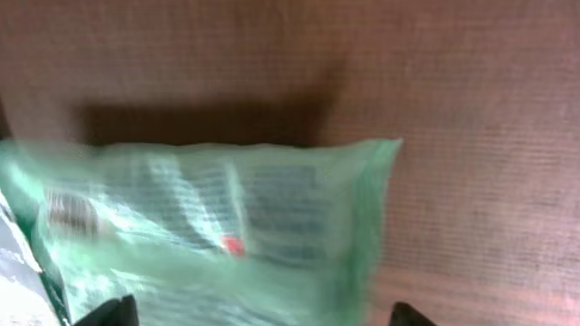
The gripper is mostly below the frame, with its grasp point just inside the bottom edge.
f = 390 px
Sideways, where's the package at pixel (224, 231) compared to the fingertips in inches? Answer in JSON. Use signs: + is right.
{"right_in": -0.3}

